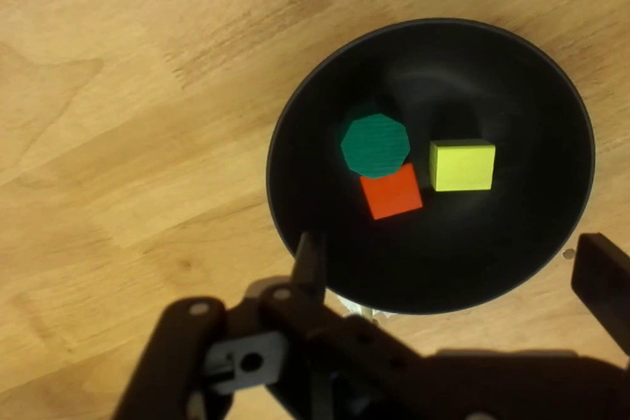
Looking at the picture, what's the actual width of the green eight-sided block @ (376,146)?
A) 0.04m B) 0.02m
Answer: A)
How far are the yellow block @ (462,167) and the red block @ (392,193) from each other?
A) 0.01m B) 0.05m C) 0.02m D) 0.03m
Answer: B)
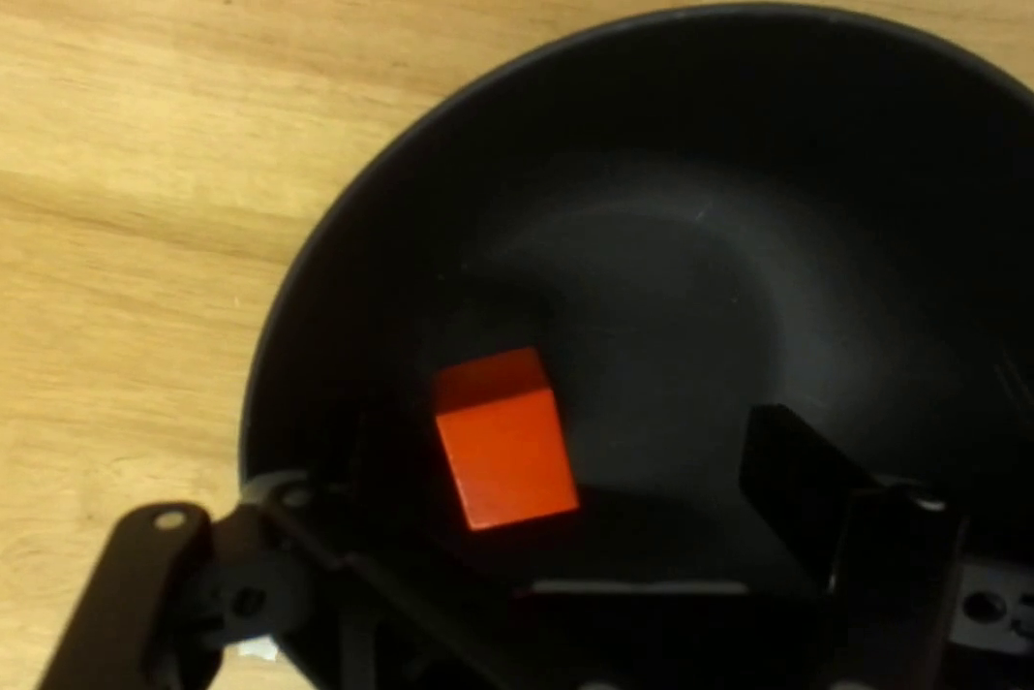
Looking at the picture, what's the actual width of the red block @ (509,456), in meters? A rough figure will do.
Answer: 0.03m
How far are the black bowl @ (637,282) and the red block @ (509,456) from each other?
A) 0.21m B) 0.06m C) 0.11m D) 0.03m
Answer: B)
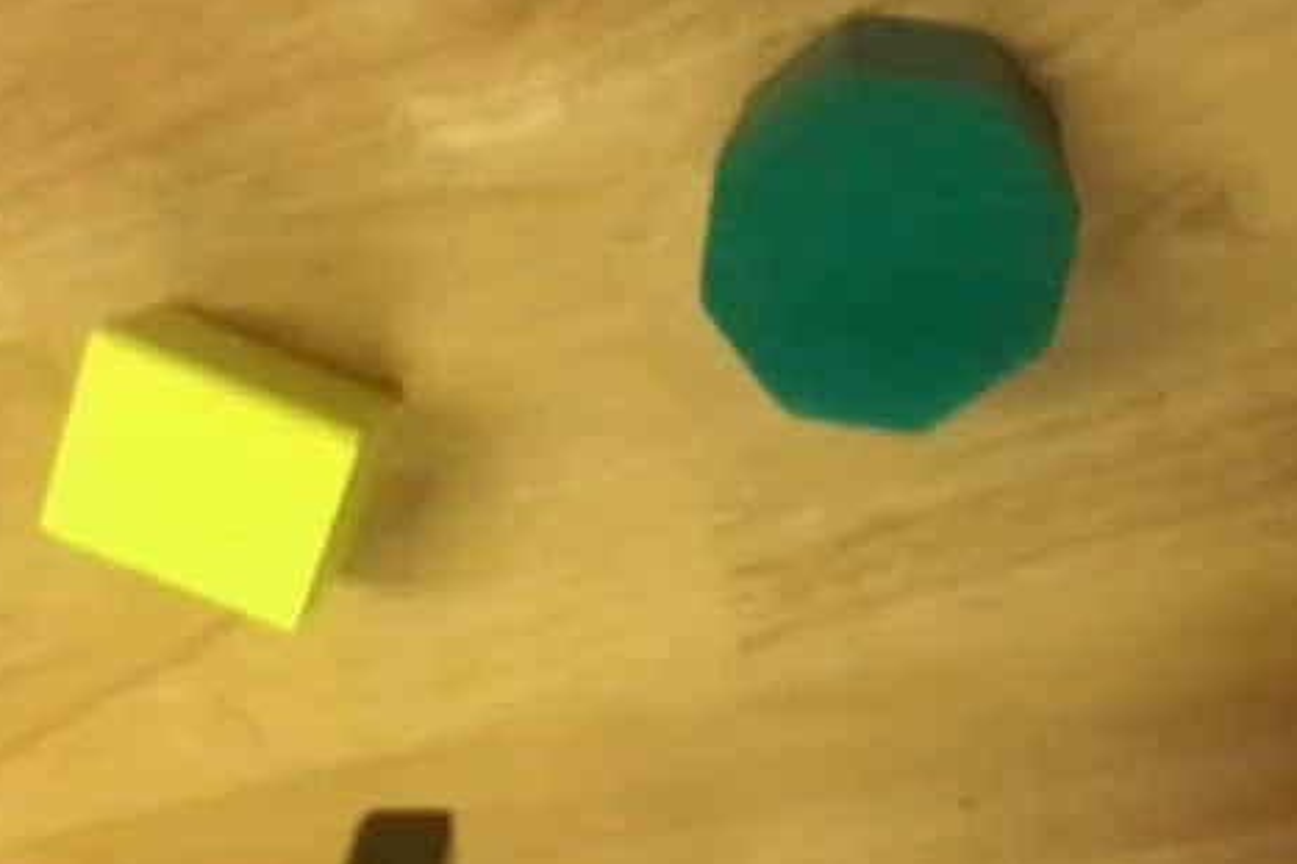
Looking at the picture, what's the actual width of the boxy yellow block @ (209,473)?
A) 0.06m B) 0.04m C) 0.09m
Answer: B)
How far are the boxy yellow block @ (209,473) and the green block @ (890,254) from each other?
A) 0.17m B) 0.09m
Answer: B)
